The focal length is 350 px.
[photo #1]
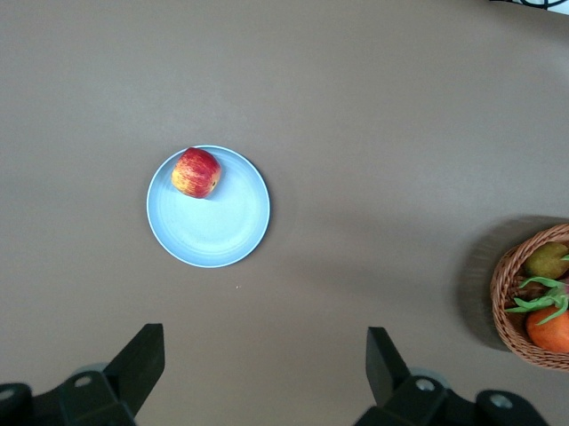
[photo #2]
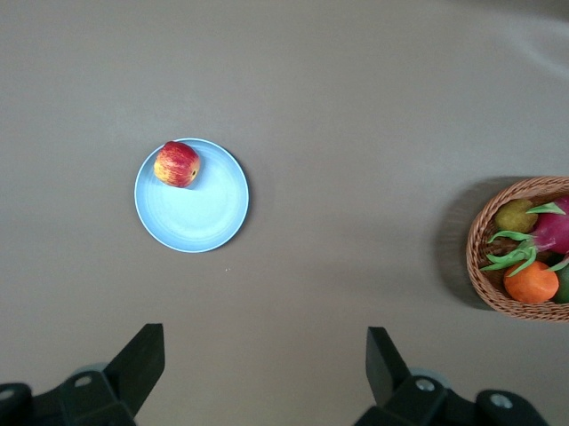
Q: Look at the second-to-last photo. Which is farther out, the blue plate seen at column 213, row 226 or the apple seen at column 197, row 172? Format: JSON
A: {"answer": "blue plate"}
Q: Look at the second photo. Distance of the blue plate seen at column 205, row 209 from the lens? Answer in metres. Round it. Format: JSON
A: {"answer_m": 0.62}
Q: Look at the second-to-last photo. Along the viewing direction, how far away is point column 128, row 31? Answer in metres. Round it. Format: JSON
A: {"answer_m": 0.55}
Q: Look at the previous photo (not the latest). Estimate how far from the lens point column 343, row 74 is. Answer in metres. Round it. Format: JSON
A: {"answer_m": 0.55}
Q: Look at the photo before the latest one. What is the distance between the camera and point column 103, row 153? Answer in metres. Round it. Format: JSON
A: {"answer_m": 0.57}
